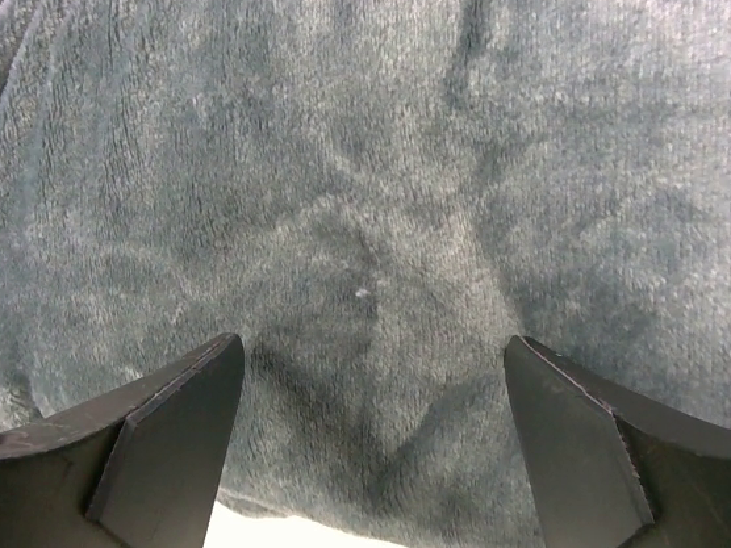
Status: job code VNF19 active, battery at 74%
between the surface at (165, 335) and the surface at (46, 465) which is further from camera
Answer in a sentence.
Ranking the surface at (165, 335) and the surface at (46, 465) by depth, the farther comes out as the surface at (165, 335).
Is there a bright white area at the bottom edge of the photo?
Yes, there is
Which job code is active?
VNF19
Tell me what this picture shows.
A close-up of soft, creased grey cloth, with two dark gripper fingers reaching in from the bottom corners.
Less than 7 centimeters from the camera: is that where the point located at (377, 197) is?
No
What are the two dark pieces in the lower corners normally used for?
Gripping and holding objects
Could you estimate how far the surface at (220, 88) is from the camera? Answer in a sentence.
The camera sees the surface at (220, 88) at a depth of 15.5 centimeters.
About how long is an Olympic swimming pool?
An Olympic swimming pool is 50 metres long.
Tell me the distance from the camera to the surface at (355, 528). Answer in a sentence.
Measured from the camera, the surface at (355, 528) is 16.3 centimeters away.
